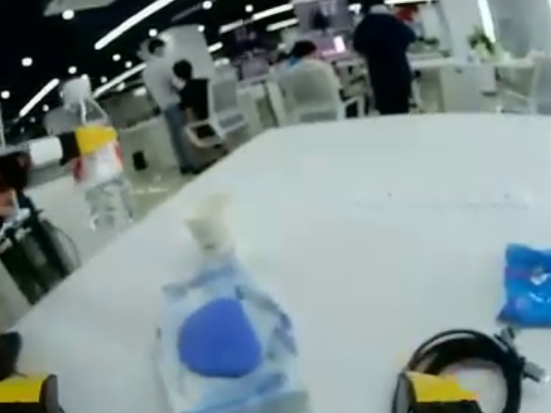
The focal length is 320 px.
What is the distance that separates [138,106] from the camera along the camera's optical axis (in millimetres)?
4718

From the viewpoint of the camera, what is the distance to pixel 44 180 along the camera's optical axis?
0.781ft

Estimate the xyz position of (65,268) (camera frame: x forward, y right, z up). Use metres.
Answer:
(0.733, -0.582, -0.164)

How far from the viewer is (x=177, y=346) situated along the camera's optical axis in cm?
27.7

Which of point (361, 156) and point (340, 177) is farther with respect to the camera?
point (361, 156)

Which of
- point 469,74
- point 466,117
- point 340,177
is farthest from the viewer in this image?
point 469,74

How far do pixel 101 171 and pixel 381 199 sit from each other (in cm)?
38.8

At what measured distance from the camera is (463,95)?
2458 mm

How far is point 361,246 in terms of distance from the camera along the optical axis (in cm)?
37.9

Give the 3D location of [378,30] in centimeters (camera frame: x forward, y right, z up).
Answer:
(215.4, 85.2, 139.3)

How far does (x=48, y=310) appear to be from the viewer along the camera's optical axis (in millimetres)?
401

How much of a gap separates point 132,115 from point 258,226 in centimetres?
507.6

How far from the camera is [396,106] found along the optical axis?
247.9cm

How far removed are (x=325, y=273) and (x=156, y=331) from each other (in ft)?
0.664

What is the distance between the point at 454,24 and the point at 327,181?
5.286m

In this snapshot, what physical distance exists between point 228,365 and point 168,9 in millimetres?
5707

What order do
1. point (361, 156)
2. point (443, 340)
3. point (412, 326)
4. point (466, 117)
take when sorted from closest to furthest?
1. point (443, 340)
2. point (412, 326)
3. point (361, 156)
4. point (466, 117)

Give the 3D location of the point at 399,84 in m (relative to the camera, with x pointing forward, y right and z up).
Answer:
(2.366, 1.043, 1.016)

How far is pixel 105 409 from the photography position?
22.2 centimetres

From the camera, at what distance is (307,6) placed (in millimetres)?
2764

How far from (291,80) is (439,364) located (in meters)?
2.584
